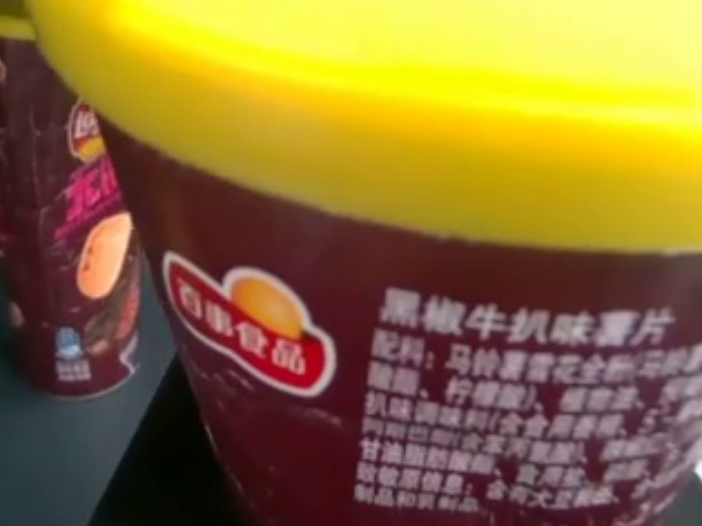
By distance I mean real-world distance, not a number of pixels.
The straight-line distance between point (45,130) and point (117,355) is 5.2 inches.
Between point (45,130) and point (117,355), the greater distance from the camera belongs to point (117,355).
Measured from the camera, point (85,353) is 14.3 inches away.
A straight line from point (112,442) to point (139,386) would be 1.7 inches long.
